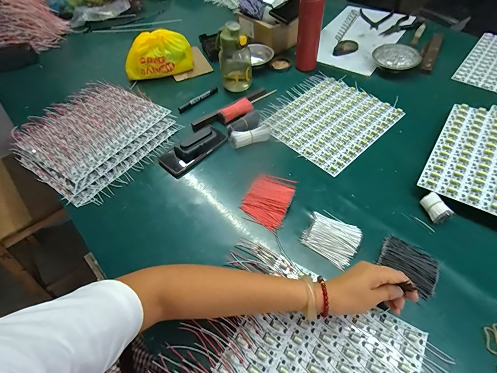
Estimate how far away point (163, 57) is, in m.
0.802
